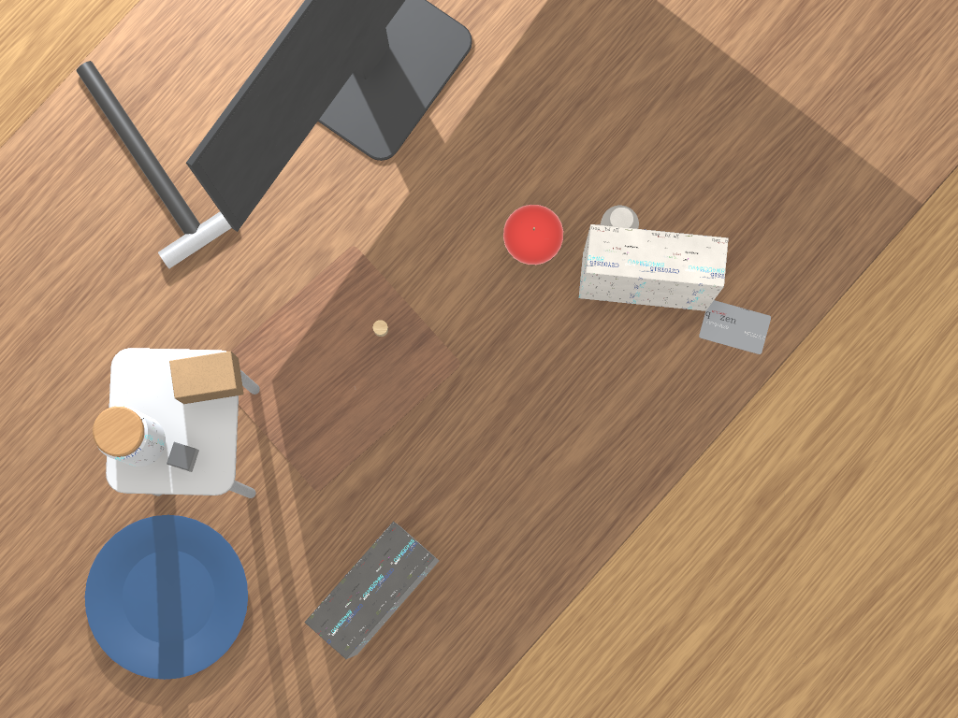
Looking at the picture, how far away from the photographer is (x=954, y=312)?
353.4cm

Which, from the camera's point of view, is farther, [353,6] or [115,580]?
[115,580]

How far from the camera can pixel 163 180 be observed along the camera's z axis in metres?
2.60

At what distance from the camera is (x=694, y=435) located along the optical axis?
8.481 ft

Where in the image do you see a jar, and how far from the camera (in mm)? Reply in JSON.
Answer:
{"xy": [128, 436], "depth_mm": 2162}

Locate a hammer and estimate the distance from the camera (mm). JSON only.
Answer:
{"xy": [153, 174], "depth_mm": 2606}

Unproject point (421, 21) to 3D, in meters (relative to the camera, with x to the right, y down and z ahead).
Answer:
(-0.078, -0.456, 2.645)

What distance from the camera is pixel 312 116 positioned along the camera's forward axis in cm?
244.3

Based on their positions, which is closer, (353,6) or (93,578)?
(353,6)

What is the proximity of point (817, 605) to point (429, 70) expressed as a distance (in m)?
1.35

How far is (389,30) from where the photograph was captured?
264.4 centimetres

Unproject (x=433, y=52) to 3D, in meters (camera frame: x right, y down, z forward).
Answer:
(-0.061, -0.413, 2.639)

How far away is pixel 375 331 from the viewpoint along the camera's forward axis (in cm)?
258.0

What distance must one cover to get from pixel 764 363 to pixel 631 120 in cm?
37.3

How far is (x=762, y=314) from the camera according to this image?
102.47 inches

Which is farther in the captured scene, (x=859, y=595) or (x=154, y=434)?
(x=859, y=595)

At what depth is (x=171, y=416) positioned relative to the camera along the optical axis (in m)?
2.31

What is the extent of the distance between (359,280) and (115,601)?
0.53 m

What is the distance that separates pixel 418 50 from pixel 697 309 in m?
0.51
